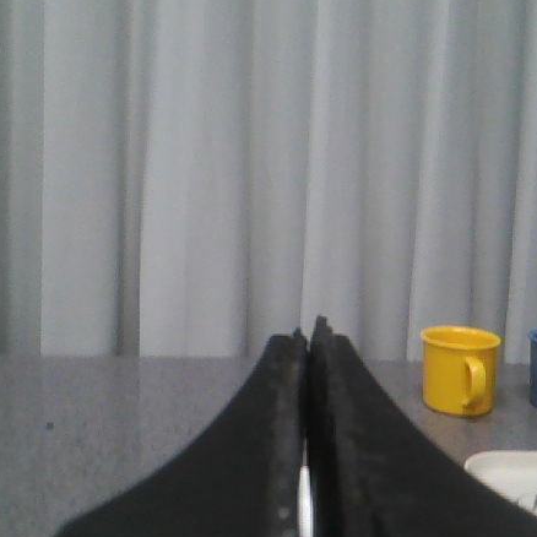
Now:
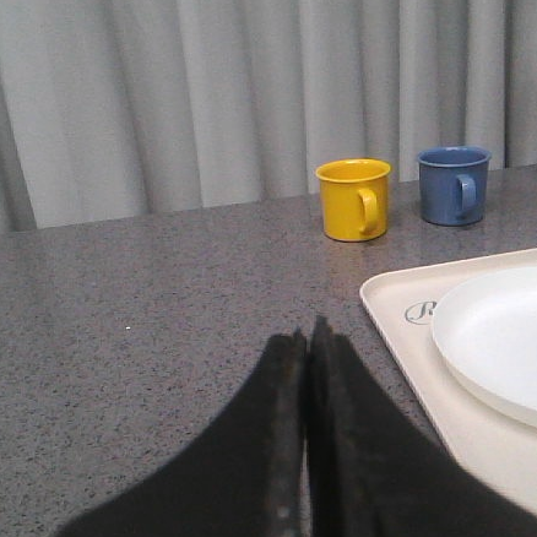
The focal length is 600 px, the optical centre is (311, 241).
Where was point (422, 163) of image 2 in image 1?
[535, 342]
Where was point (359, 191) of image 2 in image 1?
[467, 360]
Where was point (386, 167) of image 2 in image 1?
[496, 339]
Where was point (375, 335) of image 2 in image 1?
hidden
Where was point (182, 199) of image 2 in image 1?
hidden
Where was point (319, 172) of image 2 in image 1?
[424, 334]
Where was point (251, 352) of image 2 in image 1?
hidden
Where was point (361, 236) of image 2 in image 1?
[463, 409]
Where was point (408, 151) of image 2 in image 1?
[516, 331]
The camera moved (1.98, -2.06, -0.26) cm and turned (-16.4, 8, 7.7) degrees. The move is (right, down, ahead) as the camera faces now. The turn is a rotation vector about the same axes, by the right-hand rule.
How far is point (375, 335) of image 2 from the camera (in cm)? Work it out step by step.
Same point in image 1: hidden, so can't triangulate
Depth by eye ~ 45.2 cm
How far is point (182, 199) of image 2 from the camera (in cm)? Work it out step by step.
Same point in image 1: hidden, so can't triangulate
Depth by eye ~ 78.7 cm
